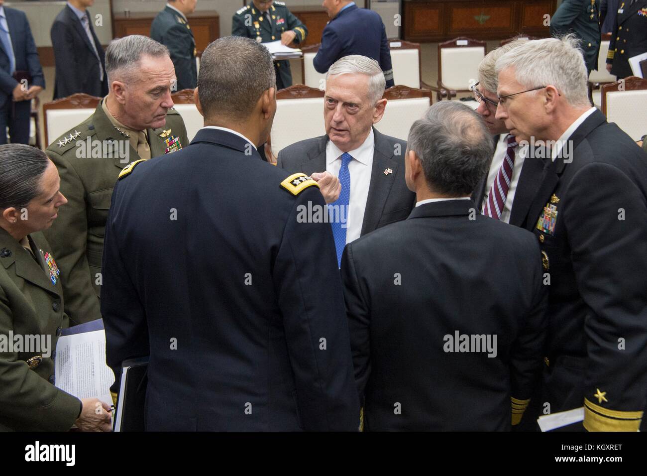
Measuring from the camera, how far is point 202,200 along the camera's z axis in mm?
1353

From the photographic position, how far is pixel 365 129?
2.25 meters

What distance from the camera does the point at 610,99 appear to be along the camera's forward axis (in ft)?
13.4

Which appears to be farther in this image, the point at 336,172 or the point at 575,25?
the point at 575,25

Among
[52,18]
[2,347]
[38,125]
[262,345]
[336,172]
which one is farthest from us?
[52,18]

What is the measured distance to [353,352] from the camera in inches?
59.8

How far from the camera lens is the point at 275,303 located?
4.61 ft

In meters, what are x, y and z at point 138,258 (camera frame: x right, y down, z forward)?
(-0.41, 0.05, 1.43)

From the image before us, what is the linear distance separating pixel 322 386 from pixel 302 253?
304 mm

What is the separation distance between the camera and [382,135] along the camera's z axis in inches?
94.4

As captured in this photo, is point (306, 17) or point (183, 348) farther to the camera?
point (306, 17)

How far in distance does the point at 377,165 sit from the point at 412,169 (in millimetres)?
711

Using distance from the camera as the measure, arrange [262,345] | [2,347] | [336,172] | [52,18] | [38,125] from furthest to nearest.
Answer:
1. [52,18]
2. [38,125]
3. [336,172]
4. [2,347]
5. [262,345]

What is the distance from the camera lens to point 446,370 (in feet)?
4.99

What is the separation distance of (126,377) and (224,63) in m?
0.80

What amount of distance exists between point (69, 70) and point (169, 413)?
16.1 feet

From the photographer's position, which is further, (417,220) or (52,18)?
(52,18)

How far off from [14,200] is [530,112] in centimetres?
150

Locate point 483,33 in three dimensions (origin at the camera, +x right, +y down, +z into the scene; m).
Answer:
(2.73, -3.49, 10.91)

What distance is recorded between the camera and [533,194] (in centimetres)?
193

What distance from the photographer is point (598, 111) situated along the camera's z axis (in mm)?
1694

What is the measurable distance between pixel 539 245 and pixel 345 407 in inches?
25.5

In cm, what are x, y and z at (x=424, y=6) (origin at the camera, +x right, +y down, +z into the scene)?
(171, -391, 1080)
